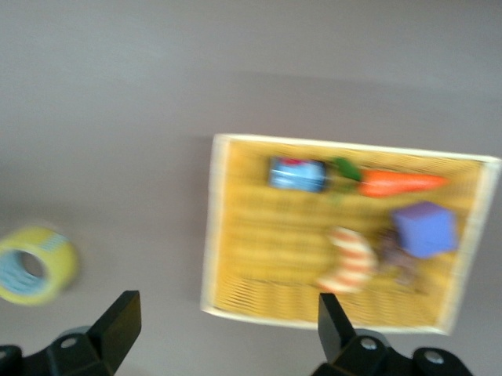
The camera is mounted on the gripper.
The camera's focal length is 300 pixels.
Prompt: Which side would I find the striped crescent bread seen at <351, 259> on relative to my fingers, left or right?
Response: right

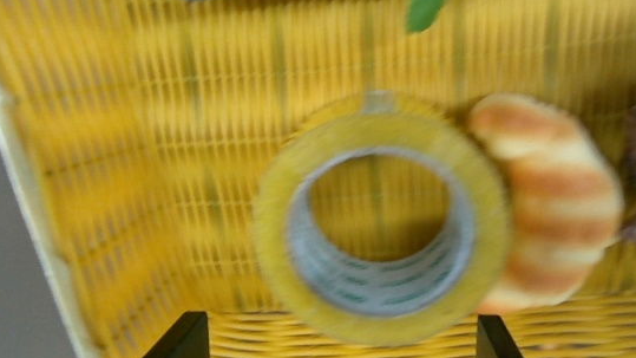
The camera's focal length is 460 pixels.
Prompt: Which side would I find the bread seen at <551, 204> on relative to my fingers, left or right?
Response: right

